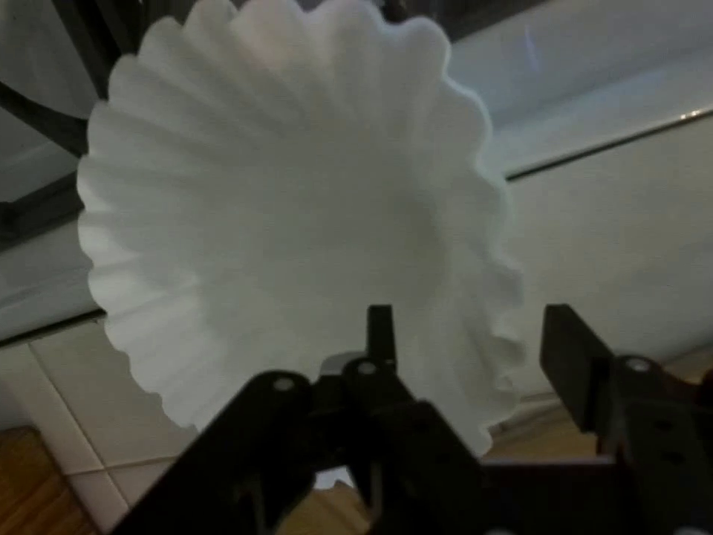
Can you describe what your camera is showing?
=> A white fluted paper coffee filter is in front of black gripper fingers, with a white stove edge and a tiled surface behind it.
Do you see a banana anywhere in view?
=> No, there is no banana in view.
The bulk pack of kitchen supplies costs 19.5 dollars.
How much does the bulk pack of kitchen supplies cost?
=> 19.5 dollars
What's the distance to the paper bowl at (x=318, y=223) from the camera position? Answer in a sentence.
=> Relative to the camera, the paper bowl at (x=318, y=223) sits at a depth of 20.7 centimeters.
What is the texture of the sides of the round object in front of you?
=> Ruffled, with fluted pleats
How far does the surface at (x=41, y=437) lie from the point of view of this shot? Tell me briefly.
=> The surface at (x=41, y=437) is at a depth of 31.9 centimeters.
